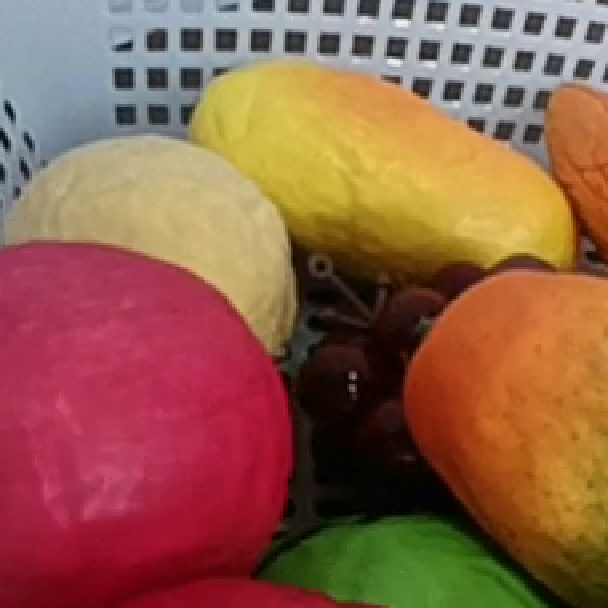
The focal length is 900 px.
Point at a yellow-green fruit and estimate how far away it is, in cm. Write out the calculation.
Location: (150, 193)
Endpoints: (42, 170), (292, 273)
Size in the image = sqrt((292 - 42)^2 + (273 - 170)^2) = 270 px
Actual size: about 6.3 cm
Depth = focal length * actual size / size in the image = 900 * 6.3 / 270 = 21.0 cm
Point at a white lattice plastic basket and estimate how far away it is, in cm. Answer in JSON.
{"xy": [54, 4], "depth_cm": 23.2}
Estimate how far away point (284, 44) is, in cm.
25.4
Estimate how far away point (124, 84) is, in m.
0.263
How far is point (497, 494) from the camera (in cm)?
16.0
